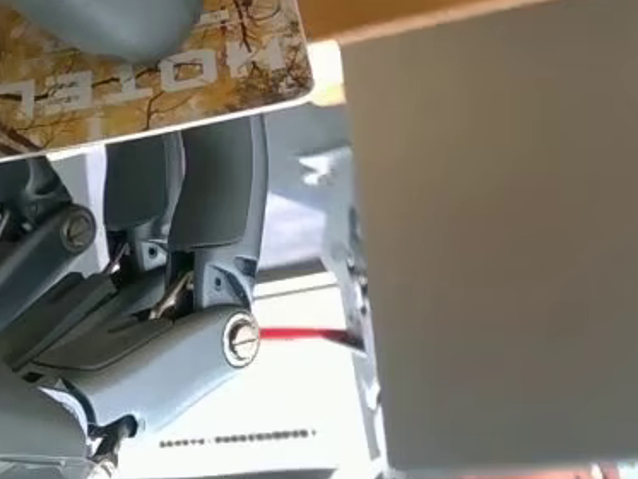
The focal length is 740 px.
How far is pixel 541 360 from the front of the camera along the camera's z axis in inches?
10.40

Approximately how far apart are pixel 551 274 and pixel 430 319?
0.143 feet

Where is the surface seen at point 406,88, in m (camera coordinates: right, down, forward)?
(0.035, -0.064, 0.315)

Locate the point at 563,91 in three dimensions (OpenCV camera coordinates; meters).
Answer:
(0.091, -0.057, 0.295)

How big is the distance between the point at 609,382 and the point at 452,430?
0.05 meters

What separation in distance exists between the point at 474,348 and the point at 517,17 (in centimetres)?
13.6

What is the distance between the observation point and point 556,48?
302 mm

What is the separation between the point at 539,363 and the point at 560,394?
11mm

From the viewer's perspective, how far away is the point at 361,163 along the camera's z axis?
31.0 centimetres

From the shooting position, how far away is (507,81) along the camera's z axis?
0.994ft

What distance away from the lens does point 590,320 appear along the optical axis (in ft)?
0.87

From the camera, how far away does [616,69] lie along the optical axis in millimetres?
292

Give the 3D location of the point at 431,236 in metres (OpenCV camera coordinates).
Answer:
(0.041, -0.002, 0.290)

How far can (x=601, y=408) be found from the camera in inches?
9.98

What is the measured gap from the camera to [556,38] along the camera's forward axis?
30.4 cm

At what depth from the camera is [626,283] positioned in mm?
266
